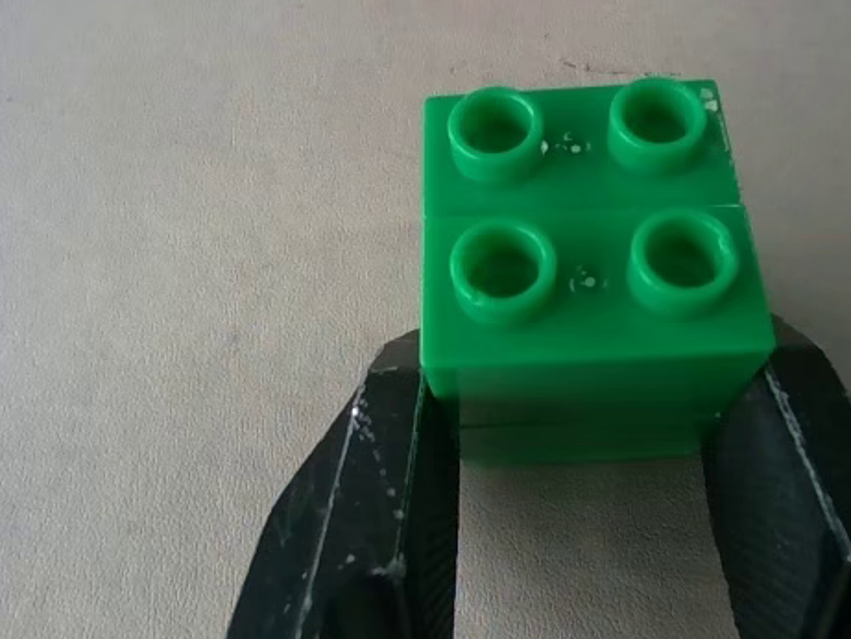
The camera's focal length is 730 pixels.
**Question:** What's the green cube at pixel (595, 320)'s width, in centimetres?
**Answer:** 3.3 cm.

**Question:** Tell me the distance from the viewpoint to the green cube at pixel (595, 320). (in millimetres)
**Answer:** 70 mm.

